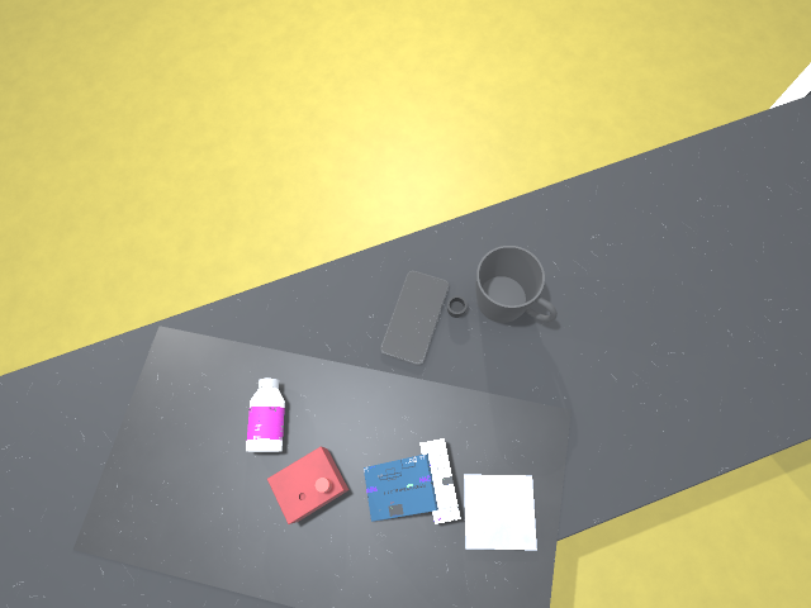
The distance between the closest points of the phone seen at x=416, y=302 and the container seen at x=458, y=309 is 0.8 cm.
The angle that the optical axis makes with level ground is 70 deg.
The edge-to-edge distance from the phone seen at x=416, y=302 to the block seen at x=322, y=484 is 16.6 cm.
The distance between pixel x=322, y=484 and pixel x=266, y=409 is 14.0 cm.
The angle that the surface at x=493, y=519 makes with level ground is 0 deg.
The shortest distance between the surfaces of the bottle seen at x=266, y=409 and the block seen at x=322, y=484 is 2.8 cm.
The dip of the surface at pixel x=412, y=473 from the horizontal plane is 27 deg.
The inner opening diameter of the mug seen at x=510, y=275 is 9.2 cm.
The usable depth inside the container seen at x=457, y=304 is 1.6 cm.
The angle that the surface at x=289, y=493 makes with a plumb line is 90 deg.
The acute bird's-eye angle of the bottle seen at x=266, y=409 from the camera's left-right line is 89 deg.
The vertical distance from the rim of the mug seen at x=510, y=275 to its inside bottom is 9.4 cm.
